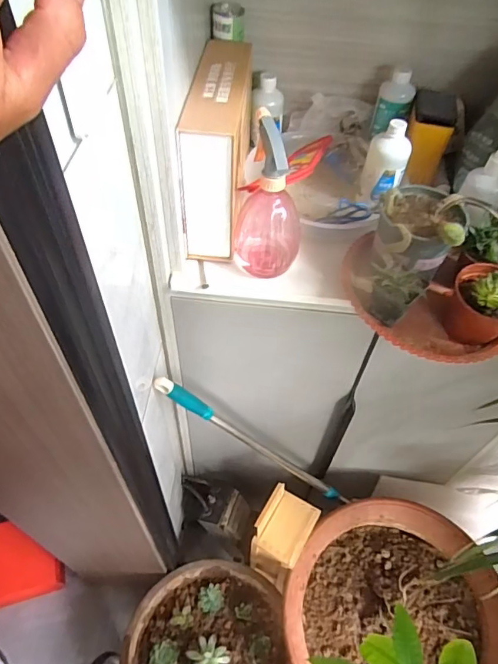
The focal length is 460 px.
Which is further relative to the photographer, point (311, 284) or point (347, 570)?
point (347, 570)

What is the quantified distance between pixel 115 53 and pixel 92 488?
0.493 m

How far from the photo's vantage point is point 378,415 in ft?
2.843

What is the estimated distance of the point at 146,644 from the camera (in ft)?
3.078

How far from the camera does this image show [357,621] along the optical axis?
92.4cm

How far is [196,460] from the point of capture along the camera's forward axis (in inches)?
43.43

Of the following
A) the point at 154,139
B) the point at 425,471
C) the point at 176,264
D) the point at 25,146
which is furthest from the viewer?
the point at 425,471

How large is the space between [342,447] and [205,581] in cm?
42.8

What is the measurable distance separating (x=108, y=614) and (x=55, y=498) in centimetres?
72.1

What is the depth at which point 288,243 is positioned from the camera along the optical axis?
0.609 metres

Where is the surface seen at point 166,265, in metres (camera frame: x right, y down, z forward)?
(-0.108, -0.088, 0.612)

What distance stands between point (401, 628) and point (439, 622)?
43.7cm

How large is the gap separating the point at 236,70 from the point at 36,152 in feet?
1.426

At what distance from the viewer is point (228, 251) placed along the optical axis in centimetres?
63.2

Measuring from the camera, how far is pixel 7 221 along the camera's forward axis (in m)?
0.264

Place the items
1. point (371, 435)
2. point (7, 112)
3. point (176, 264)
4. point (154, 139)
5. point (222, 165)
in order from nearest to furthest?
point (7, 112) → point (154, 139) → point (222, 165) → point (176, 264) → point (371, 435)

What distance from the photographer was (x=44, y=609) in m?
1.168

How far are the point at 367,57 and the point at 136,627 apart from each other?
1139 mm

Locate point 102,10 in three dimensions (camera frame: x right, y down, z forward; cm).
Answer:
(-11.9, -26.1, 37.7)

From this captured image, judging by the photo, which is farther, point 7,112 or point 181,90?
point 181,90

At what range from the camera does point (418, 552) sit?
101.7 cm

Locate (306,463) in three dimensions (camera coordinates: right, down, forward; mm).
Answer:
(130, 298, 1050)

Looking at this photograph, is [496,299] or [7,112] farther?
[496,299]
